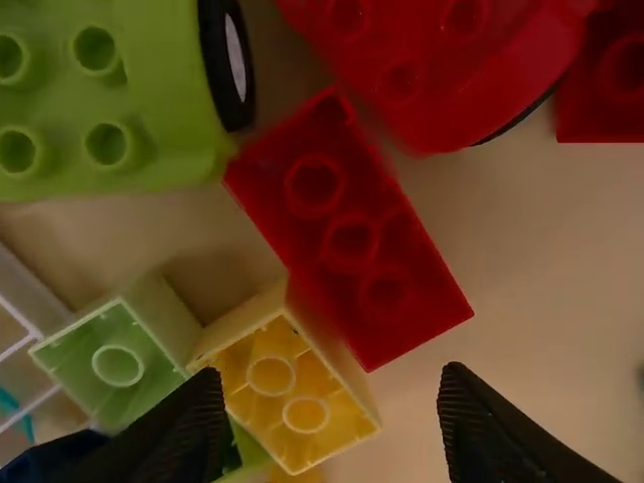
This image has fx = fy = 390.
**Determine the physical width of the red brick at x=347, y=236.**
3.3 cm.

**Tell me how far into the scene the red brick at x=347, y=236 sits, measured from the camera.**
9.6 cm.

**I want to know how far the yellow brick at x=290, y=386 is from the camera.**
10.9 cm.

